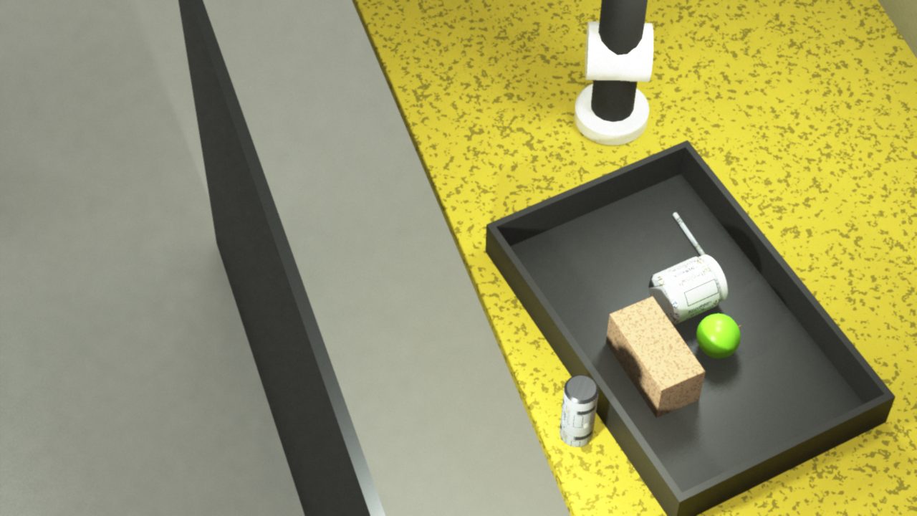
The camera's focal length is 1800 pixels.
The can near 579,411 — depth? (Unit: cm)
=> 276 cm
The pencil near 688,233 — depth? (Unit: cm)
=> 310 cm
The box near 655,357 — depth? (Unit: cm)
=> 285 cm
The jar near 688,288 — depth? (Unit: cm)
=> 293 cm
